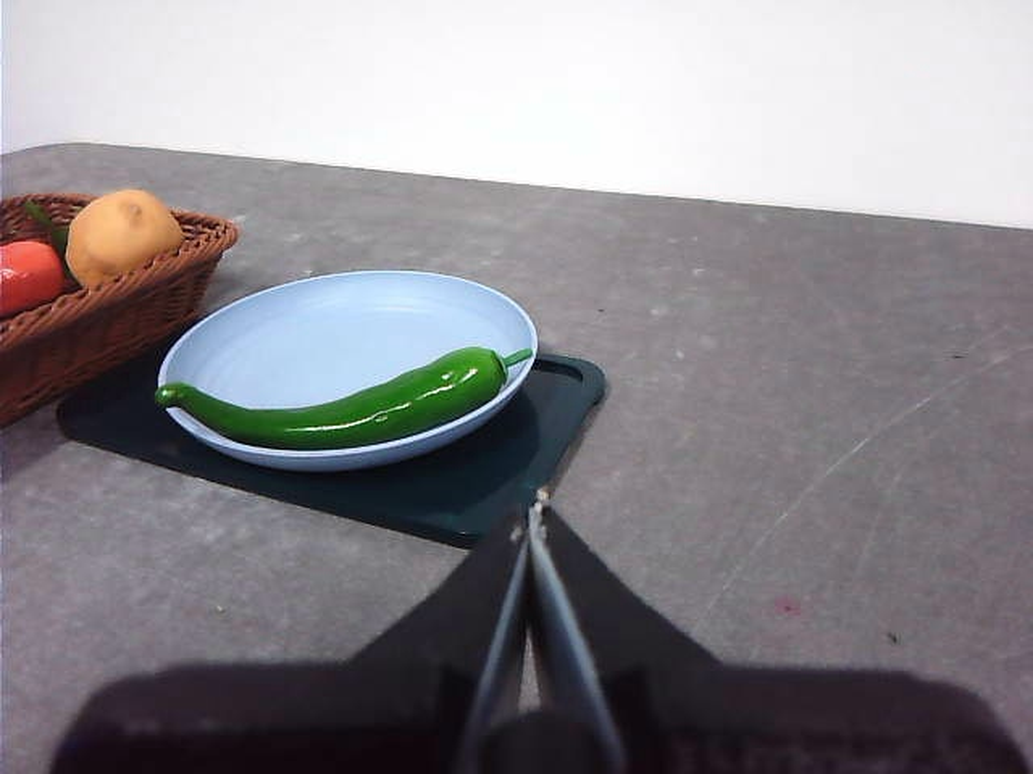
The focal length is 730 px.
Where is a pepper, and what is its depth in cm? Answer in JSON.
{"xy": [443, 391], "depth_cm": 36.2}
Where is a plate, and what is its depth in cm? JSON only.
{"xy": [302, 342], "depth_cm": 45.1}
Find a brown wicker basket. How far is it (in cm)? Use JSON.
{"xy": [55, 345], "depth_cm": 37.7}
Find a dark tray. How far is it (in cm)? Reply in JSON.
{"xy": [446, 495], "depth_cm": 33.3}
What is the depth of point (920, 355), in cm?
45.2
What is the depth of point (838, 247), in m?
0.616
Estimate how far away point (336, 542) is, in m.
0.315
